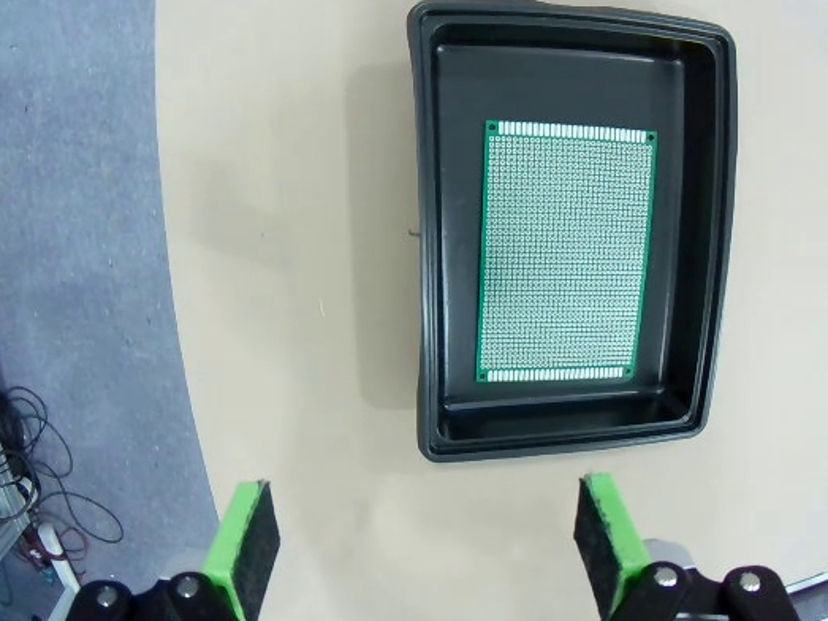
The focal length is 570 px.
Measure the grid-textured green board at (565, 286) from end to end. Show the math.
True size ~ 11.9 cm
Edge pixels: (562, 379), (571, 125)
Size in the image = sqrt((571 - 562)**2 + (379 - 125)**2) = 254 px
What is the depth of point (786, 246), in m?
0.260
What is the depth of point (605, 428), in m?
0.254
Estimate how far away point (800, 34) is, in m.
0.225
